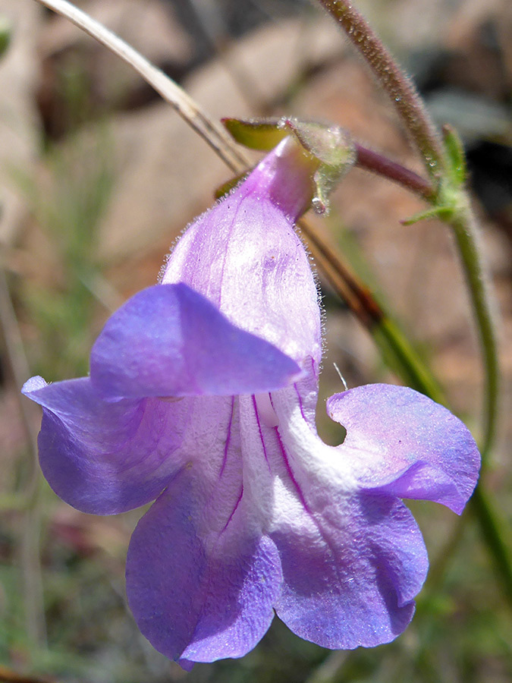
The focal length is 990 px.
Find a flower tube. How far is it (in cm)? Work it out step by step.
Pixel: (251, 445)
Endpoints: (186, 229), (319, 643)
Size in pixels = √((319 − 186)² + (643 − 229)²) = 435 px
Actual size ≈ 2.4 cm
Depth = focal length × actual size ÷ size in pixels = 990 × 2.4 ÷ 435 = 5.5 cm
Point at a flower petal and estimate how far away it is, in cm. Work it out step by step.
Pixel: (334, 538)
Endpoints: (272, 395), (384, 640)
Size in pixels = √((384 − 272)² + (640 − 395)²) = 269 px
Actual size ≈ 1.5 cm
Depth = focal length × actual size ÷ size in pixels = 990 × 1.5 ÷ 269 = 5.5 cm
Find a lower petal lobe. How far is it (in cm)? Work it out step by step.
Pixel: (201, 573)
Endpoints: (186, 468), (215, 659)
Size in pixels = √((215 − 186)² + (659 − 468)²) = 193 px
Actual size ≈ 1.1 cm
Depth = focal length × actual size ÷ size in pixels = 990 × 1.1 ÷ 193 = 5.6 cm
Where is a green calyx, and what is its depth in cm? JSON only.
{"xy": [310, 143], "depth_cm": 6.1}
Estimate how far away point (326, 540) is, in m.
0.055
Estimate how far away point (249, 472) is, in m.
0.057
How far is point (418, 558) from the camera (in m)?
0.054
